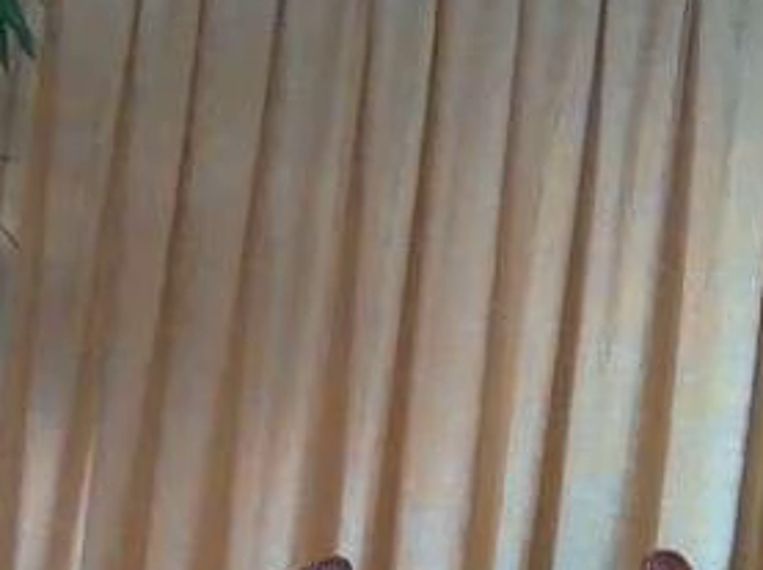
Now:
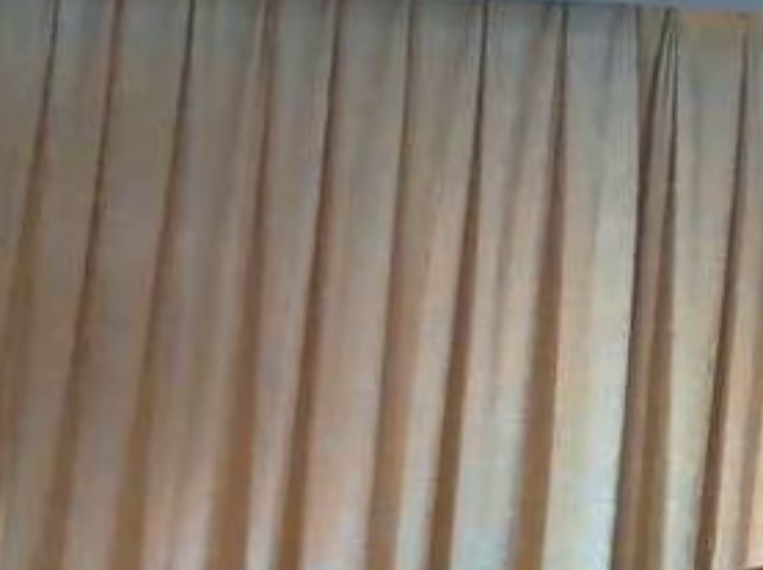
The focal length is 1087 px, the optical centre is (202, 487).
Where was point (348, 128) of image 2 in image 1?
[457, 47]
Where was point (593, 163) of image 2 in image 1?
[729, 81]
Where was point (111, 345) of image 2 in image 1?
[202, 283]
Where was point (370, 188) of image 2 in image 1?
[480, 112]
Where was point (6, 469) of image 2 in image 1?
[94, 412]
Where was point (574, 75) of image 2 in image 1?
out of view
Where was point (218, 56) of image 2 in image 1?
out of view
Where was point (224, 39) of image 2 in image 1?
out of view
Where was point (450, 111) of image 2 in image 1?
[570, 26]
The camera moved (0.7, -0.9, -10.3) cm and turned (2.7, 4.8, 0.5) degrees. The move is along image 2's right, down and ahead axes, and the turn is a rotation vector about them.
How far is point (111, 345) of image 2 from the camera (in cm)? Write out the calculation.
In image 1: (202, 283)
Lens distortion: small
Corrected for the turn = (202, 283) rotated by (-2.7, -4.8, -0.5) degrees = (110, 335)
Disparity in y = 335 - 345 = -10 px
Pixels from centre = 335 - 487 = -152 px
Depth = (focal length * move down - pixels from centre * move ahead) / disparity = (1087 * (-0.9) - (-152) * (-10.3)) / (-10) = (-978.3 - 1565.6) / (-10) = -2543.9 / (-10) = 254.4 cm
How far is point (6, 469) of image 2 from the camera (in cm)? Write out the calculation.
In image 1: (94, 412)
Lens distortion: small
Corrected for the turn = (94, 412) rotated by (-2.7, -4.8, -0.5) degrees = (1, 464)
Disparity in x = 1 - 6 = -5 px, too small to triangulate
Depth by eye ≈ 257.5 cm
